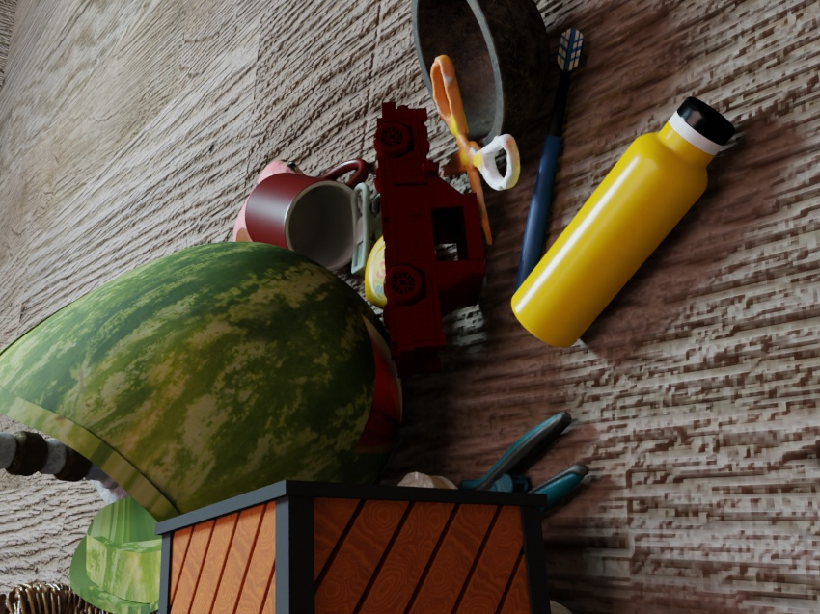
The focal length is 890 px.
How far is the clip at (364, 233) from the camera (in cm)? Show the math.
Edges: (363, 182), (362, 270)
Actual size across the line of sight ~ 6.8 cm
Apparent size = sqrt((363 - 362)**2 + (270 - 182)**2) = 88 px
Depth = focal length * actual size / apparent size = 890 * 6.8 / 88 = 68.8 cm
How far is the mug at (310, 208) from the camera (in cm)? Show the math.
Edges: (234, 226), (354, 226)
Actual size across the line of sight ~ 9.9 cm
Apparent size = 354 - 234 = 120 px
Depth = focal length * actual size / apparent size = 890 * 9.9 / 120 = 73.4 cm
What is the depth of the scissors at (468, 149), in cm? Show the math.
Edges: (441, 55), (491, 243)
Actual size across the line of sight ~ 12.2 cm
Apparent size = sqrt((491 - 441)**2 + (243 - 55)**2) = 195 px
Depth = focal length * actual size / apparent size = 890 * 12.2 / 195 = 55.7 cm
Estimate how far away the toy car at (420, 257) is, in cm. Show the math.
Edges: (418, 107), (434, 370)
Actual size across the line of sight ~ 16.9 cm
Apparent size = sqrt((434 - 418)**2 + (370 - 107)**2) = 263 px
Depth = focal length * actual size / apparent size = 890 * 16.9 / 263 = 57.2 cm
